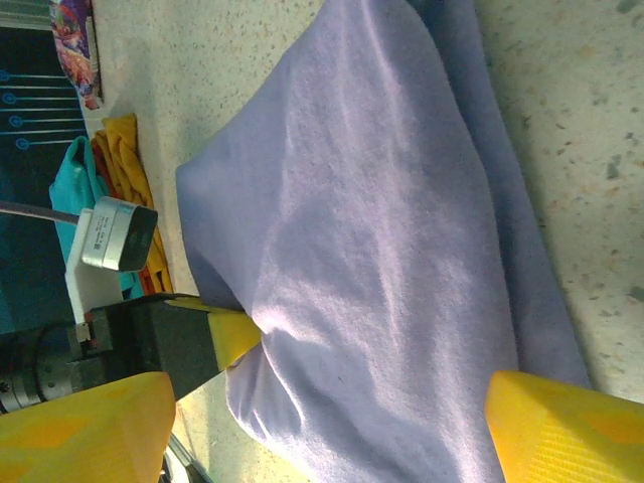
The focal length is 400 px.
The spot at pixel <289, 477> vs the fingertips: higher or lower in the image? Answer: The spot at pixel <289, 477> is lower in the image.
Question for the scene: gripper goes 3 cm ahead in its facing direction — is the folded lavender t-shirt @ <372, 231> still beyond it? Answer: Yes.
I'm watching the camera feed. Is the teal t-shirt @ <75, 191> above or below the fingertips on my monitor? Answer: The teal t-shirt @ <75, 191> appears above the fingertips in the image.
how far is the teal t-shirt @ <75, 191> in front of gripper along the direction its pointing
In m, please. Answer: Roughly 0.321 m.
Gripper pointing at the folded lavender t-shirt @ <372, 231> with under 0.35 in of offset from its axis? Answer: No.
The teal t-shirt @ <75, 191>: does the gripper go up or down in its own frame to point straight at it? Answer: It's down in the gripper's frame.
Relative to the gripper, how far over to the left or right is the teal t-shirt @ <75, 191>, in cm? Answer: 26.1 cm to the left, more or less.
